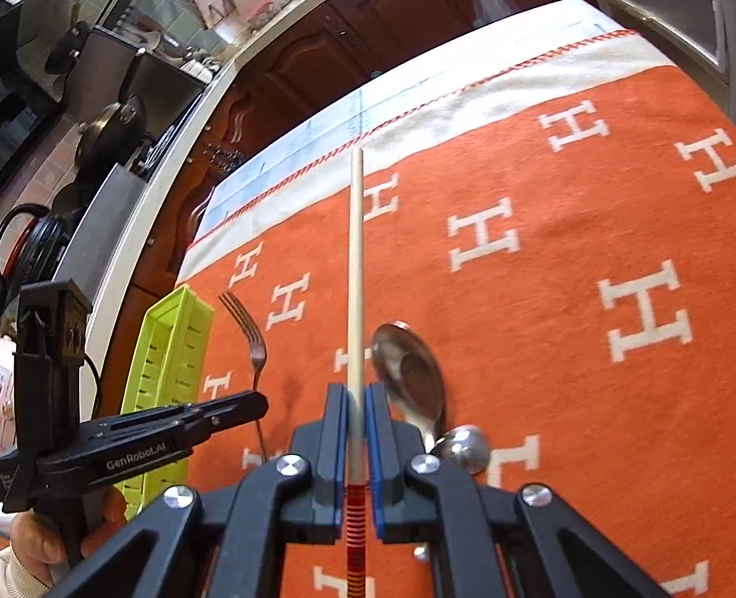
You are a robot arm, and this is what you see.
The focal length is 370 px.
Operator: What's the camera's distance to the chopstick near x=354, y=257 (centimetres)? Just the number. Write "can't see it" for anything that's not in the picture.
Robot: 14.2
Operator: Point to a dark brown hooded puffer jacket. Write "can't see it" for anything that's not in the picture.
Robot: can't see it
